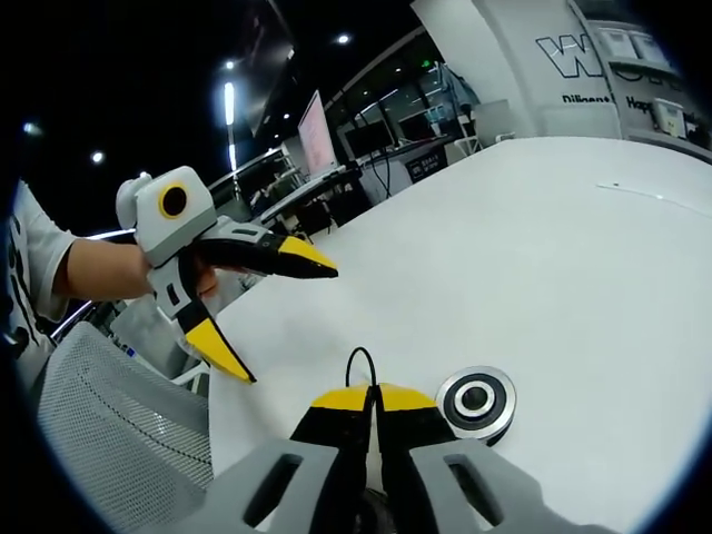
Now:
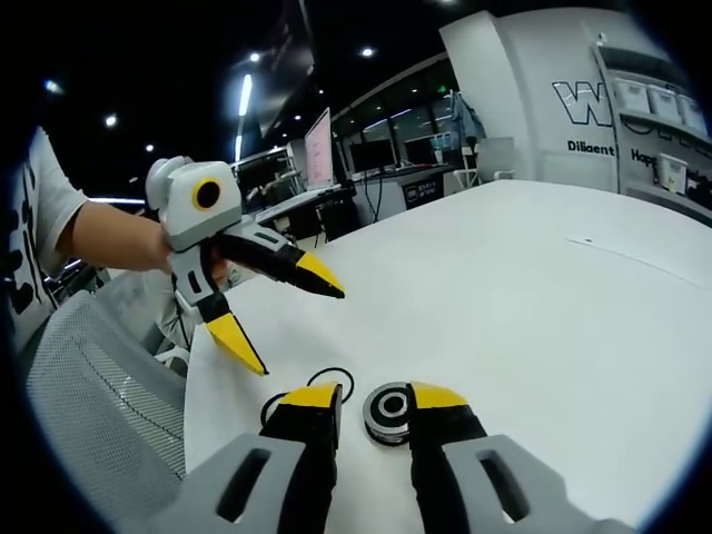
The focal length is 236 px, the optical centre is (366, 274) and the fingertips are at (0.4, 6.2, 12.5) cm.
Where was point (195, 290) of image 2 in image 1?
[174, 303]
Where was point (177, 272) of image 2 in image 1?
[157, 287]
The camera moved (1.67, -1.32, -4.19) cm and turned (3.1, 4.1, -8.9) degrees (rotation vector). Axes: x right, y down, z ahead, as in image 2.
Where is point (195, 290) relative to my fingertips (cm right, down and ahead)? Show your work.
In image 1: (174, 303)
Lens distortion: too large to triangulate
Depth ≈ 14.3 cm
Right of the camera ≈ -12.8 cm
Down from the camera ≈ 1.3 cm
Offset = (right, down, depth) - fingertips = (-12.8, 1.3, 14.3) - (0.4, 6.2, 12.5) = (-13.2, -4.9, 1.8) cm
Between the fingers? no
